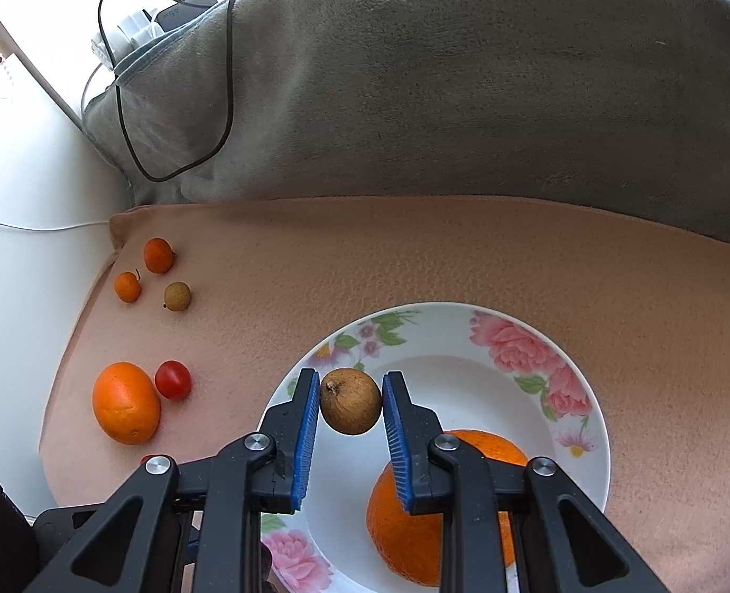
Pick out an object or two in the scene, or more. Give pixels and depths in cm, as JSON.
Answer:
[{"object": "white flowered plate", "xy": [572, 387], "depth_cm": 12.5}, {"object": "big orange", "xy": [397, 524], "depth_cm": 10.0}, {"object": "brown longan", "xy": [351, 401], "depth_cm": 12.0}, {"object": "grey blanket", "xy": [450, 86], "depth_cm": 13.5}]

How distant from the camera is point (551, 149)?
0.488 ft

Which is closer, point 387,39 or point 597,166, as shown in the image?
point 387,39

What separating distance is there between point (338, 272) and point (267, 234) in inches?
3.63

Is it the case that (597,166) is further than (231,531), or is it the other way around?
(597,166)

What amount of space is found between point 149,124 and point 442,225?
28.1cm

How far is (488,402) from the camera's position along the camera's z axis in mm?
153

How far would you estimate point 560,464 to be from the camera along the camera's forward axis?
0.384 ft

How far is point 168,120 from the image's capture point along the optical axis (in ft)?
0.70

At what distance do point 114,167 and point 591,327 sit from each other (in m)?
0.58

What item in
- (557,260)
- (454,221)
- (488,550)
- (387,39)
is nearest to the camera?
(488,550)

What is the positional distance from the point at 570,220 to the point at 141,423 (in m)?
0.35

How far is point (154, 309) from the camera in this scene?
0.982ft

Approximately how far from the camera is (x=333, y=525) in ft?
0.47

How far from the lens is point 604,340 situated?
14.9 cm

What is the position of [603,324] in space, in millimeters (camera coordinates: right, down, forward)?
(139, 16, 152)

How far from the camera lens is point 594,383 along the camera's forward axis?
14.2cm

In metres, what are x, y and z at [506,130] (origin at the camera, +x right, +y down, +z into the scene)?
(0.078, -0.089, 0.148)
